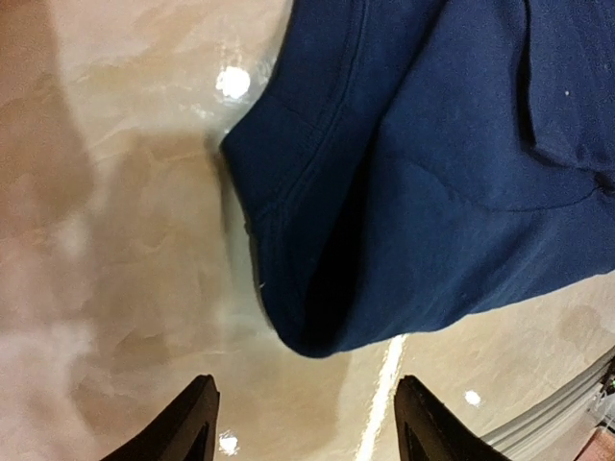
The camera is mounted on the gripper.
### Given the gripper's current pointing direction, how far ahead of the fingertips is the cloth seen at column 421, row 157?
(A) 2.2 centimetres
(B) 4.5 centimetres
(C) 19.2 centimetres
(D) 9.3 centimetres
B

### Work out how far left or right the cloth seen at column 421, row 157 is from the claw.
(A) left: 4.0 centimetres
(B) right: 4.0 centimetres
B

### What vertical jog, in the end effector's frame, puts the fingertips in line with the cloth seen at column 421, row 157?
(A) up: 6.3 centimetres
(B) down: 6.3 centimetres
A

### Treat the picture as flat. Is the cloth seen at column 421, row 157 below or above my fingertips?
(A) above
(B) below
A

